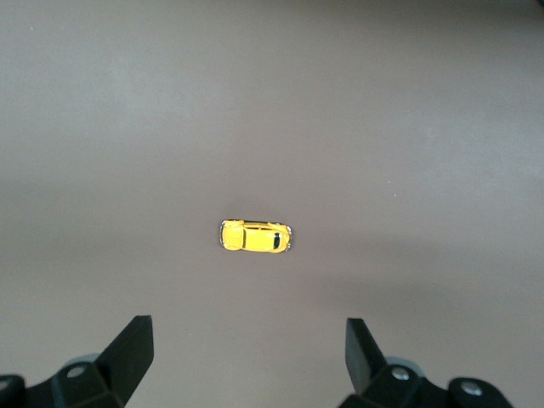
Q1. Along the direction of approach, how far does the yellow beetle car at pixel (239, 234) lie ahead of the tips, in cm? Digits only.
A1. 33.5

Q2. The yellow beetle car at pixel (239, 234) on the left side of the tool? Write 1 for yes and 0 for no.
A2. 1

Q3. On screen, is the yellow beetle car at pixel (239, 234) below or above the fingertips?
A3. above

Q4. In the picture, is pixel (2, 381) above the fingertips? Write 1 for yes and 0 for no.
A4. 0

